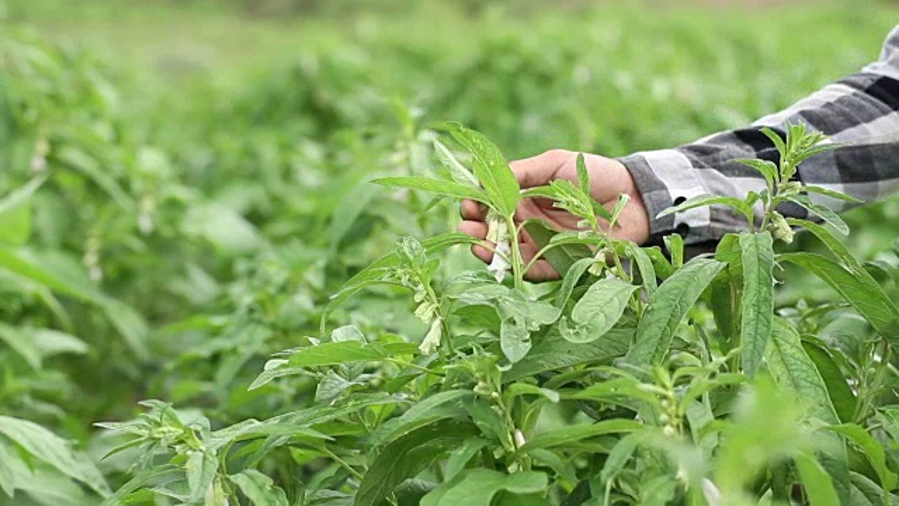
[INFO] range to the pointed leaf near (756,298): 162 cm
[INFO] real length of the pointed leaf near (756,298): 12 cm
